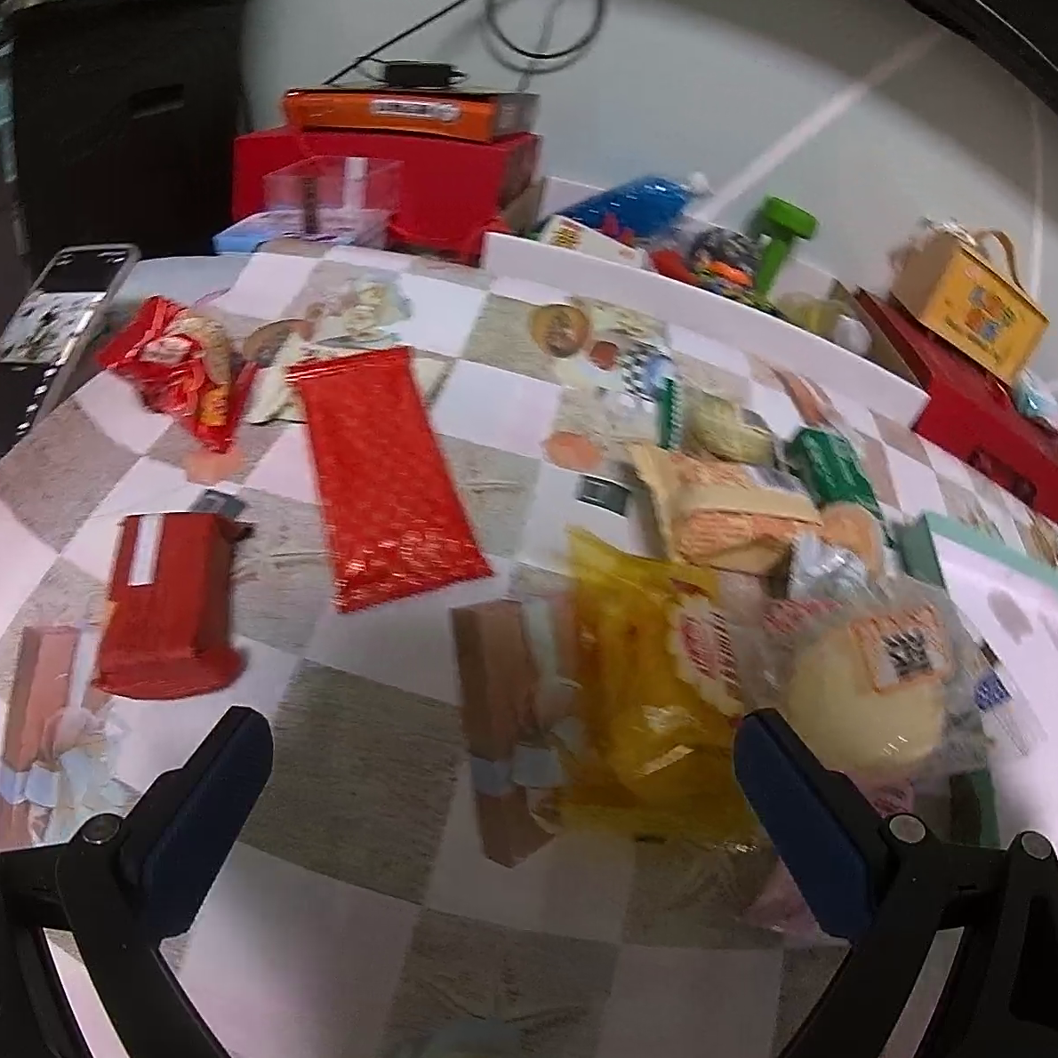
How much is the width of the small red packet located at column 396, row 520?

5.3 centimetres.

What's the distance between the small red packet located at column 396, row 520 and the red case located at column 455, row 188?

41.2 centimetres.

